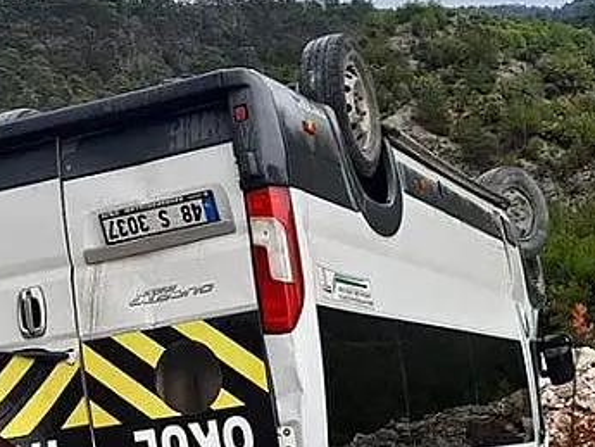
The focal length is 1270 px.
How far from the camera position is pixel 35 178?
5.33m

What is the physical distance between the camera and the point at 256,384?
16.4 ft

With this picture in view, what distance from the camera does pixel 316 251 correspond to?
5210 millimetres

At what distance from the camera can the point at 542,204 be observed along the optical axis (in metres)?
10.5

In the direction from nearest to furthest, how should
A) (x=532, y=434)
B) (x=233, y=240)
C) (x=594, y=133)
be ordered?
(x=233, y=240), (x=532, y=434), (x=594, y=133)

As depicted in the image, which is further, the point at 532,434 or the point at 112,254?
the point at 532,434

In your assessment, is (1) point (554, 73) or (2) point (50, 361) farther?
(1) point (554, 73)

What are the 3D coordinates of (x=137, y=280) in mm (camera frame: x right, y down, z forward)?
(-661, 233, 5173)

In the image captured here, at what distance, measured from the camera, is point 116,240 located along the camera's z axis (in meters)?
5.20

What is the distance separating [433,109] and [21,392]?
68939mm

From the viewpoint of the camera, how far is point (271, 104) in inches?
202

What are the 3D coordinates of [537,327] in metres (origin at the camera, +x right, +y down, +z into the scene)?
(1.83, 0.81, 9.99)

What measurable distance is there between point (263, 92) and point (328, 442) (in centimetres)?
143

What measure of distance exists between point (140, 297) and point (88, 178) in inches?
21.6

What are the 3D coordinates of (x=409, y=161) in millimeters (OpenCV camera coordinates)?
(574, -317, 6763)

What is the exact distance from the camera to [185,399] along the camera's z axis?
5095mm

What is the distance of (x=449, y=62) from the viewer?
8086cm

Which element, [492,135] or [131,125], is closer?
[131,125]

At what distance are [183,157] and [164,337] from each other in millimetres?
731

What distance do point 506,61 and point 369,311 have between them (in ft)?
253

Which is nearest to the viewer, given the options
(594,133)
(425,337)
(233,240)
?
(233,240)

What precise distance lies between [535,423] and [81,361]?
484cm

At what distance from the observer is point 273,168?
5.00 meters
